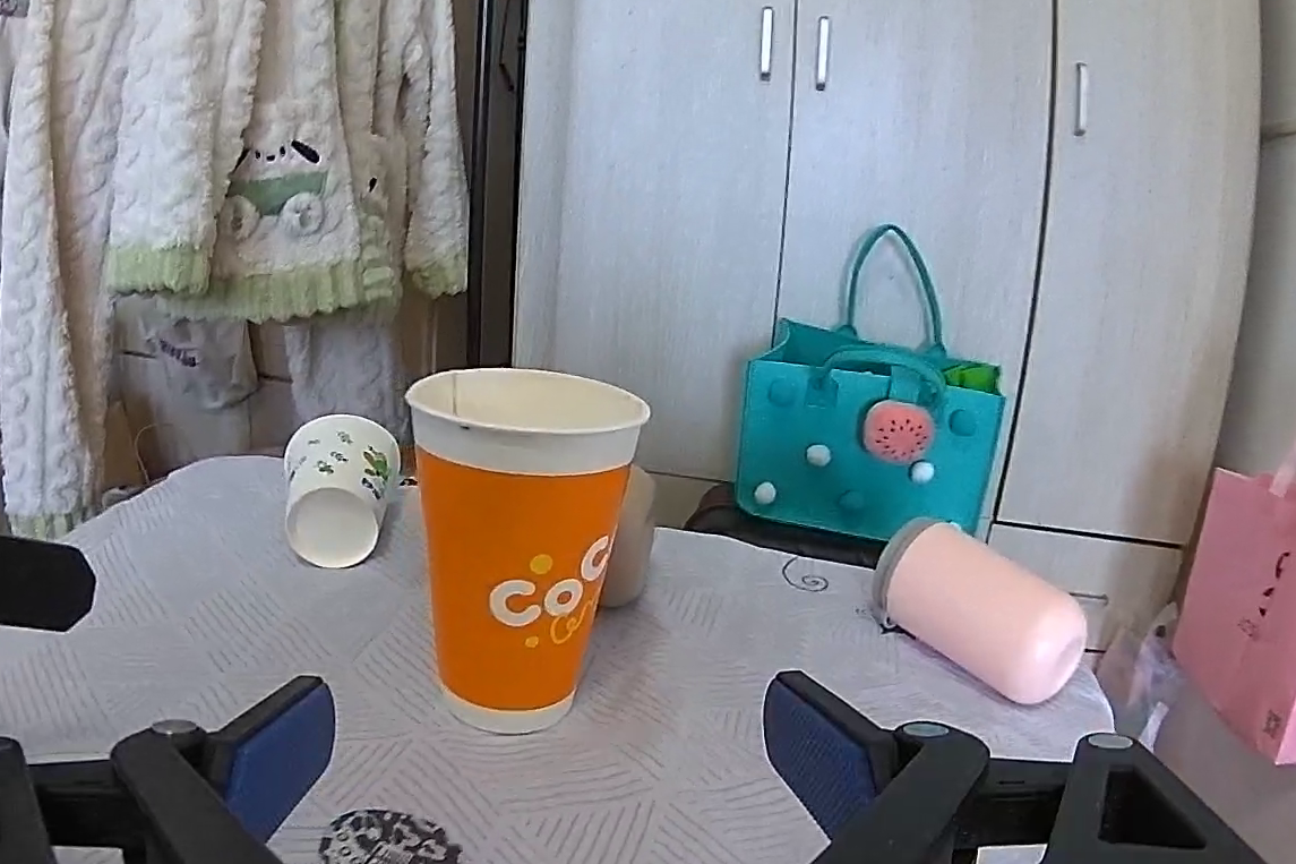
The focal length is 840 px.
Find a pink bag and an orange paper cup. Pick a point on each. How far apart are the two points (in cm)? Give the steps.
Pink bag: pixel (1255, 575), depth ≈ 69.4 cm
Orange paper cup: pixel (525, 458), depth ≈ 28.2 cm
Offset in the image plane ≈ 81.9 cm
Depth offset = 69.4 - 28.2 = 41.2 cm
Total distance = sqrt(offset in the image plane^2 + depth offset^2) = sqrt(81.9^2 + 41.2^2) = 91.7 cm
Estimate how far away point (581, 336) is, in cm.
111.9
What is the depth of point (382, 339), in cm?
118.1
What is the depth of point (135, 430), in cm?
151.7
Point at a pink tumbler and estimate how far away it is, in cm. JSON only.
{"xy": [990, 616], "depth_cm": 36.3}
